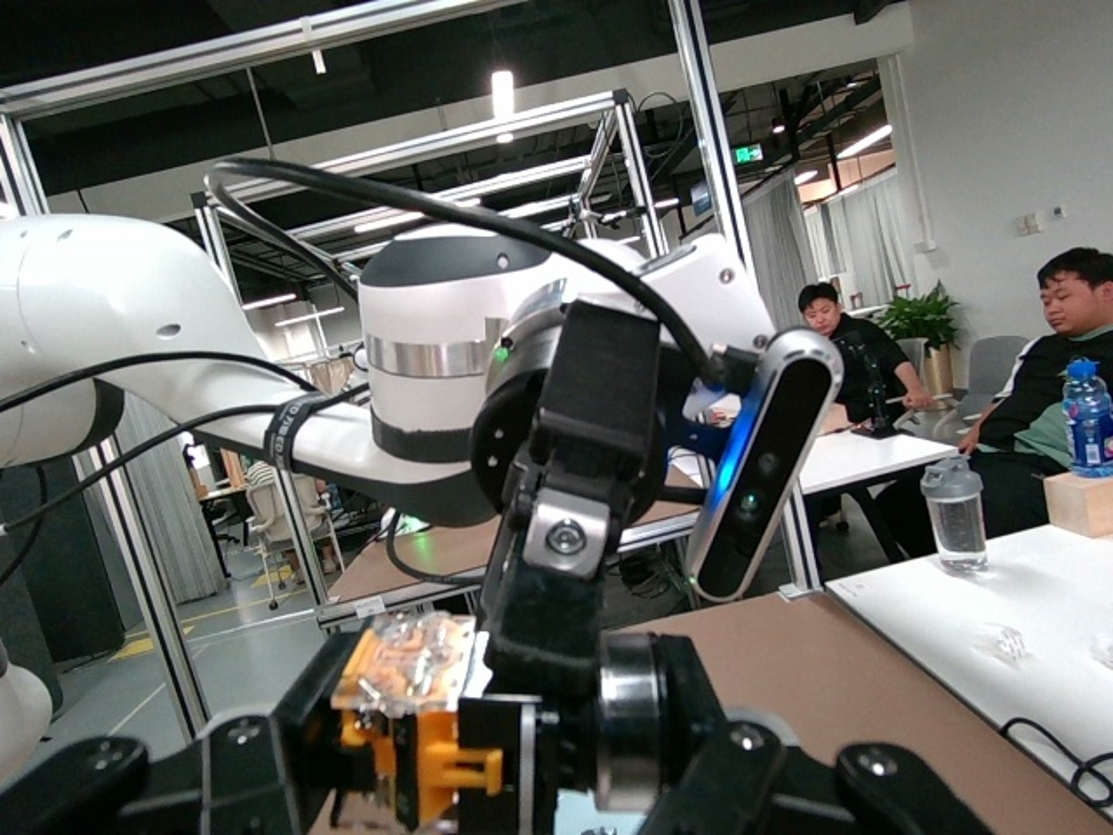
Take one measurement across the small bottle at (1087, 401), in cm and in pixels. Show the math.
Real size ≈ 21.4 cm
Opposite edges: (1087, 359), (1087, 475)
Size in pixels = 475 − 359 = 116 px
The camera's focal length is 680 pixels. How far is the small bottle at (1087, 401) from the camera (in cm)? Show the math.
Distance = focal length × real size / size in pixels = 680 × 21.4 / 116 = 125.4 cm
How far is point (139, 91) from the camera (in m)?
1.118
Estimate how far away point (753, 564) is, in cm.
23.9
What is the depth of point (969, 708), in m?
0.834
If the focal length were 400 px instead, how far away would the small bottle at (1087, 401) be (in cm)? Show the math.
Distance = focal length × real size / size in pixels = 400 × 21.4 / 116 = 73.8 cm
